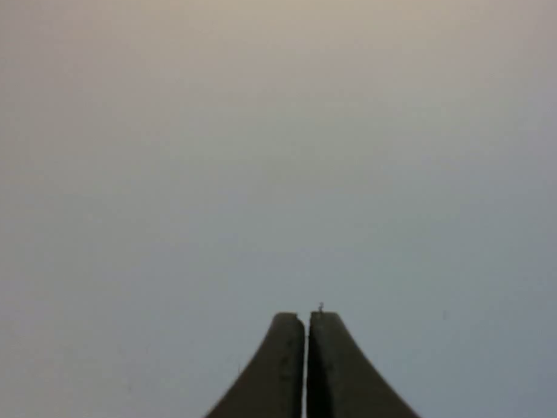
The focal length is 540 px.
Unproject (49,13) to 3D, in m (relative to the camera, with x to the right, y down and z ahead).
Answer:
(-0.197, -0.169, 0.482)

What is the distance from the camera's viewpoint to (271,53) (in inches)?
18.61

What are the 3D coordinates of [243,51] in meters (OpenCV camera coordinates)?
(-0.030, -0.136, 0.474)

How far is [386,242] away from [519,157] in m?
0.134

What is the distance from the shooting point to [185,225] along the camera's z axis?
1.590 feet

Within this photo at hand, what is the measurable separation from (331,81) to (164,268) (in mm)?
219

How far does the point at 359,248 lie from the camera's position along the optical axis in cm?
47.5

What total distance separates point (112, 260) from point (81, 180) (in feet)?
0.246

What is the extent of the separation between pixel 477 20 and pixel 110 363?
43.7 cm

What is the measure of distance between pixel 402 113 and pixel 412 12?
3.33 inches

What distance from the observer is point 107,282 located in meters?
0.491

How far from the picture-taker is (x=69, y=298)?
0.494 m

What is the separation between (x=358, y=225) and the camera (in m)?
0.474

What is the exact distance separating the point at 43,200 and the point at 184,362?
190mm

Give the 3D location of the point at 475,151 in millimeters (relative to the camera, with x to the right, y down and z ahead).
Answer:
(168, -49, 463)

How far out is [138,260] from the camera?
1.602 feet

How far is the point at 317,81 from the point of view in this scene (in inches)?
18.54

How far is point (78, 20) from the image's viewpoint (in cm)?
48.1
